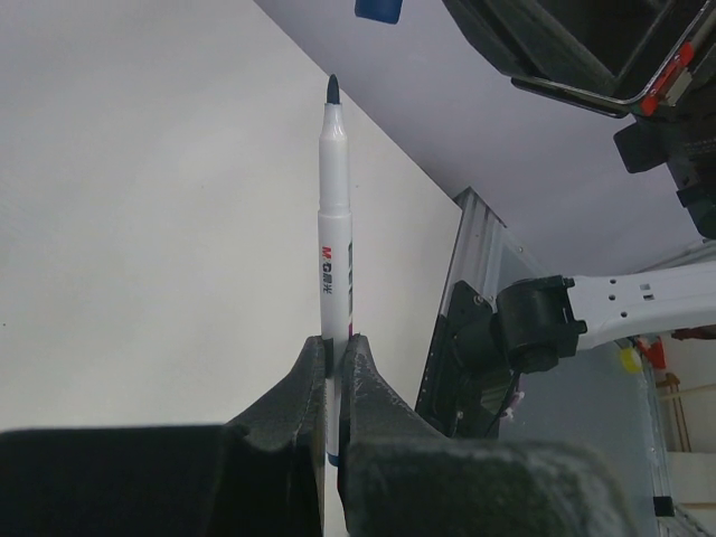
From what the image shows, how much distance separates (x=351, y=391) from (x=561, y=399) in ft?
2.115

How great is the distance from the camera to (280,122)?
498 mm

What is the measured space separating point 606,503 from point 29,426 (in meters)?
0.317

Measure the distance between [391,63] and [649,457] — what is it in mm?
788

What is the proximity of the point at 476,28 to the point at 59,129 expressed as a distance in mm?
342

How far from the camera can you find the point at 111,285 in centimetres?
31.3

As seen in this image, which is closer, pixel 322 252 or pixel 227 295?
pixel 322 252

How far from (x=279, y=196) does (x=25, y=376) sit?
0.872ft

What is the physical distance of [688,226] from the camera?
64.8 cm

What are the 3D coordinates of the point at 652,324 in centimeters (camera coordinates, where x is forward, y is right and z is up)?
(39.8, 26.8, -4.9)

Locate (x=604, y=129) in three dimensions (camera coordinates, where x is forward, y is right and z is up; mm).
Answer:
(587, 328, 195)

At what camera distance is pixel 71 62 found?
36.2 cm

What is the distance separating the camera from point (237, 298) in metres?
0.376

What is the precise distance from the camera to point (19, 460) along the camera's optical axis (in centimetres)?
3.3

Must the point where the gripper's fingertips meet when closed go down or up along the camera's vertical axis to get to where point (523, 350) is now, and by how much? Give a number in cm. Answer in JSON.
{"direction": "down", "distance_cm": 5.3}

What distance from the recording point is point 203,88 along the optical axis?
1.453ft

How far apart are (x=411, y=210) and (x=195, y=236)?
1.023 ft

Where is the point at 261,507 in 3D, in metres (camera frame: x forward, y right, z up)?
(0.046, -0.011, -0.025)

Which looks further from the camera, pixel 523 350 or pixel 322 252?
pixel 523 350

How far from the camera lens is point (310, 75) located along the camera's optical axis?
57.2 cm

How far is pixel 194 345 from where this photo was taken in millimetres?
335

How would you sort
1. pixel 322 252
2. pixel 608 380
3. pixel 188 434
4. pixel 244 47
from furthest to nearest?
1. pixel 608 380
2. pixel 244 47
3. pixel 322 252
4. pixel 188 434

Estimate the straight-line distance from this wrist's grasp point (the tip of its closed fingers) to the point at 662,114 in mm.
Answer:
174

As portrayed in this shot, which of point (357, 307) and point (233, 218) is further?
point (357, 307)

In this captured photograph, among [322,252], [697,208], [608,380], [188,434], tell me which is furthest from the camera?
[608,380]

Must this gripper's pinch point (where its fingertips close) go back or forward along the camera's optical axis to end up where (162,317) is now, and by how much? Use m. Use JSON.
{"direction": "forward", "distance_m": 0.180}

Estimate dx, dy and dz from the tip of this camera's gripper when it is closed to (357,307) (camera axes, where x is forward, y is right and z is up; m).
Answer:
(0.314, 0.002, -0.012)
